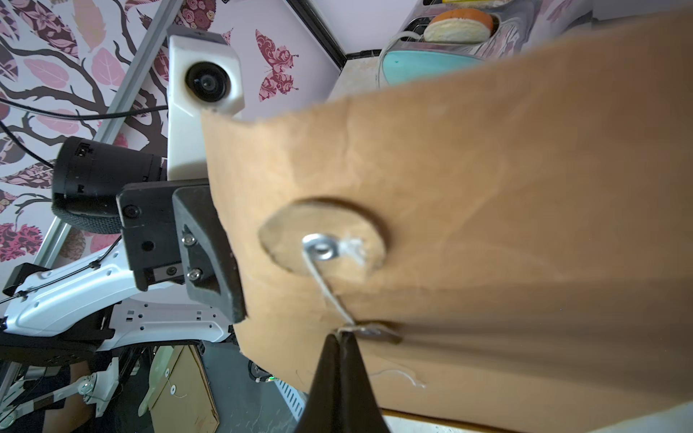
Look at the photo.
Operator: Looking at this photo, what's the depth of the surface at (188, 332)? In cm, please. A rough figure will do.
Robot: 45 cm.
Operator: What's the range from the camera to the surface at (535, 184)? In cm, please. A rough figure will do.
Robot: 4 cm.
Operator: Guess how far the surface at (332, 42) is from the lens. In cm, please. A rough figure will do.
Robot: 83 cm.
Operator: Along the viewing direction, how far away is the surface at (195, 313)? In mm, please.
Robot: 461 mm.
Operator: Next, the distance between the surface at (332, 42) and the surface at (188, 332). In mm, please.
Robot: 876 mm.
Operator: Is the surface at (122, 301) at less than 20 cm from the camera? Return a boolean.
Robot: False
